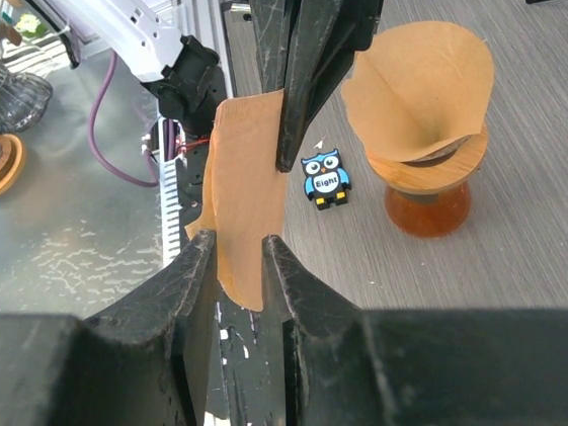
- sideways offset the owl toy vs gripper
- 102 mm to the right
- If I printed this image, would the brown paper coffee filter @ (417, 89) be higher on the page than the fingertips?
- yes
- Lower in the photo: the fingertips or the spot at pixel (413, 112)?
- the fingertips
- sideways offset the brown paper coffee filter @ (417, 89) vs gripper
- 144 mm to the right
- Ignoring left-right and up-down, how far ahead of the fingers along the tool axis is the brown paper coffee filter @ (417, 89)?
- 209 mm
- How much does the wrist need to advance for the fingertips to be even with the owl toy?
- 263 mm
